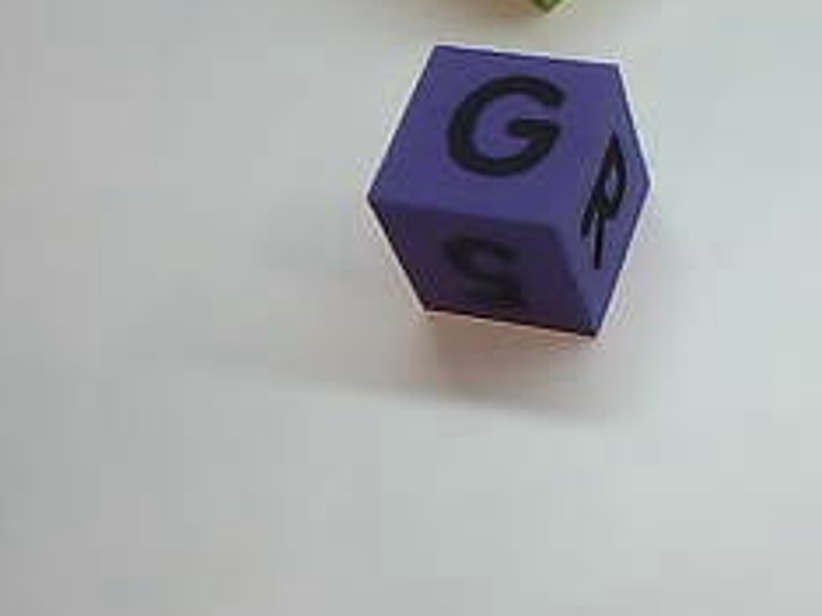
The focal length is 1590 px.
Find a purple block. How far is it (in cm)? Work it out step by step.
Location: (508, 194)
Endpoints: (488, 318), (530, 59)
Size in pixels = √((530 − 488)² + (318 − 59)²) = 262 px
Real size ≈ 6.8 cm
Depth = focal length × real size / size in pixels = 1590 × 6.8 / 262 = 41.3 cm
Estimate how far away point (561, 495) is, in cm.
39.2
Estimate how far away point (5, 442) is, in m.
0.429
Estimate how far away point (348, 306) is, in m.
0.434
